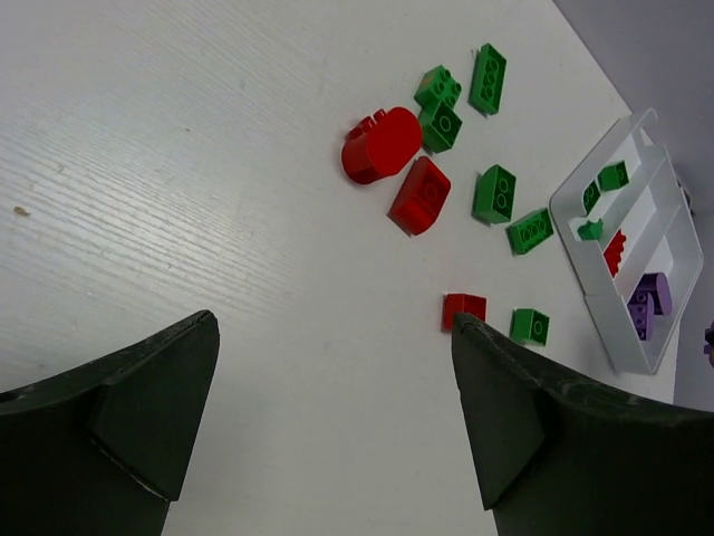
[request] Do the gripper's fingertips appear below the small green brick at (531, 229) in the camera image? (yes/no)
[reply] yes
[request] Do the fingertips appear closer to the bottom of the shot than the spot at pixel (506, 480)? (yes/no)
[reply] no
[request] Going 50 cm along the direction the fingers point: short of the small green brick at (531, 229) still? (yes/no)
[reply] no
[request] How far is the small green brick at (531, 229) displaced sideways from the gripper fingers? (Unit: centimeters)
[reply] 19.7 cm right
